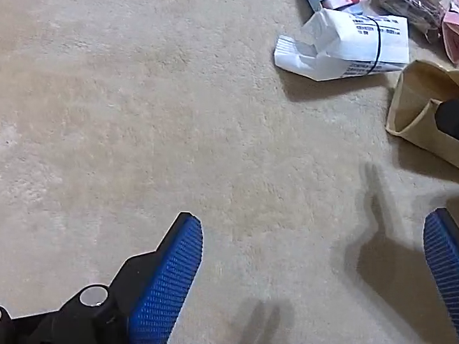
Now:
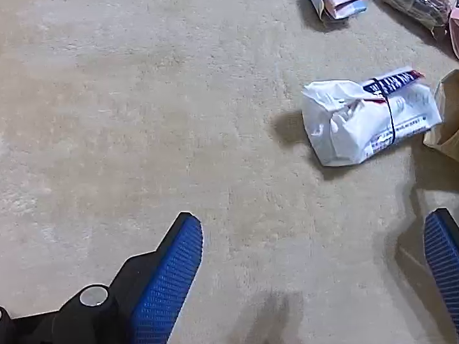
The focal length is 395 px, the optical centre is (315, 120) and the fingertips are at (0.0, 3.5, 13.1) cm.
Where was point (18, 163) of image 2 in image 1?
[30, 153]
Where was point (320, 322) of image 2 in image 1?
[319, 311]
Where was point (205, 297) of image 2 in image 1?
[209, 284]
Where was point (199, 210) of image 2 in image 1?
[203, 202]
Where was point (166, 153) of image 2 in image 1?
[172, 146]
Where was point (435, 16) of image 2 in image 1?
[428, 20]
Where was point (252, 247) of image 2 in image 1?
[254, 237]
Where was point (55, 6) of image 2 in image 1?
[65, 5]
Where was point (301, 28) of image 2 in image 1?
[300, 30]
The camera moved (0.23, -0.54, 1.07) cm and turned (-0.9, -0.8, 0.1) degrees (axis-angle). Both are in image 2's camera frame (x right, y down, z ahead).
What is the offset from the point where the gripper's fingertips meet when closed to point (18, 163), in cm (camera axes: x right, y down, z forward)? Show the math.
Match in image 1: (30, 153)
Lens distortion: too large to triangulate
Depth ≈ 13.5 cm
Right of the camera ≈ -12.9 cm
Down from the camera ≈ 1.9 cm
Offset = (right, down, depth) - fingertips = (-12.9, 1.9, 13.5) - (0.0, 3.5, 13.1) = (-12.9, -1.6, 0.4) cm
Between the fingers? no
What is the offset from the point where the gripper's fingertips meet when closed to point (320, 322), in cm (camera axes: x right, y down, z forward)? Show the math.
Match in image 1: (319, 311)
Lens distortion: too large to triangulate
Depth ≈ 18.3 cm
Right of the camera ≈ 0.3 cm
Down from the camera ≈ 10.3 cm
Offset = (right, down, depth) - fingertips = (0.3, 10.3, 18.3) - (0.0, 3.5, 13.1) = (0.3, 6.8, 5.2) cm
Between the fingers? no
